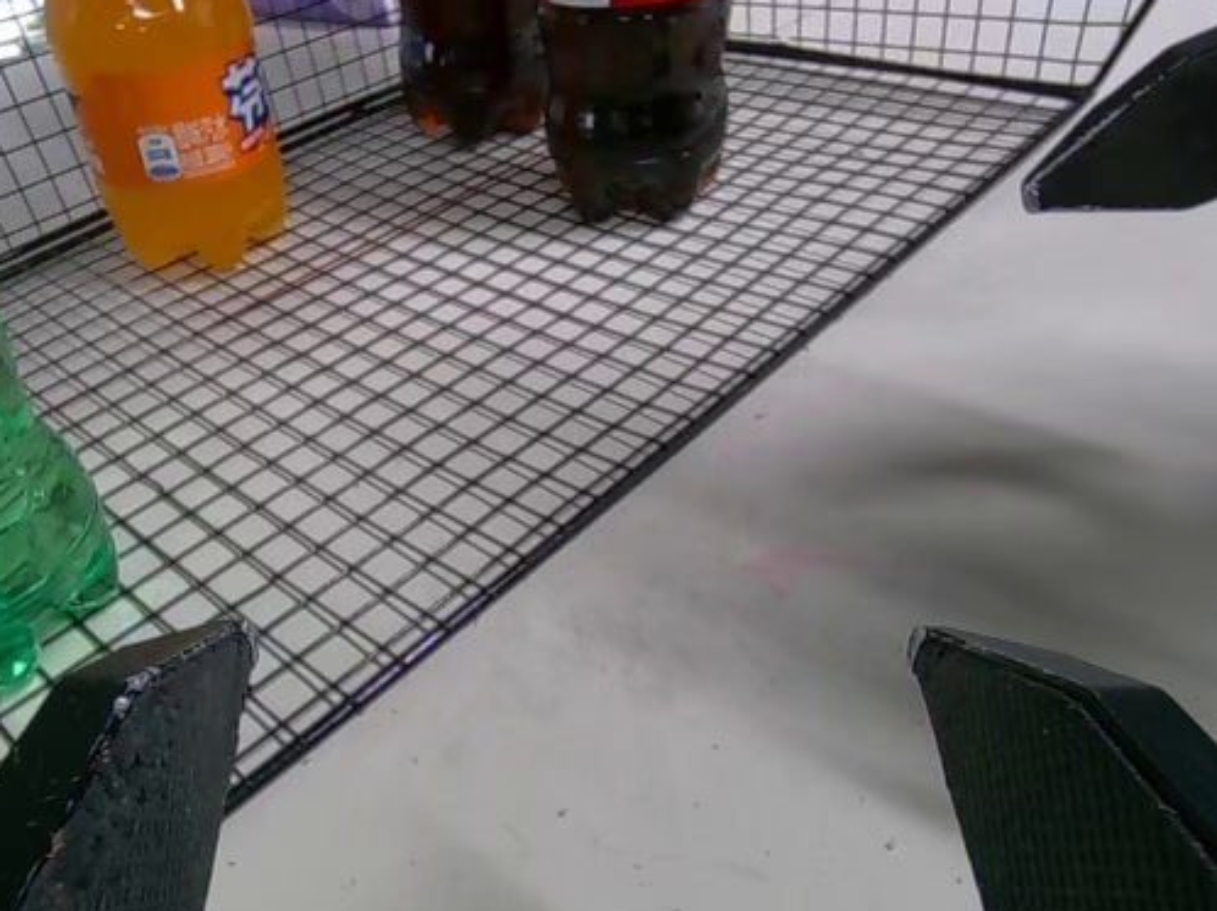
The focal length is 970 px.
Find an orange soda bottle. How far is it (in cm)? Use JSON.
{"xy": [162, 74], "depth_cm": 28.4}
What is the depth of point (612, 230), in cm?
33.1
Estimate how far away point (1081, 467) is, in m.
0.211
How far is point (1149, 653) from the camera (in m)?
0.173
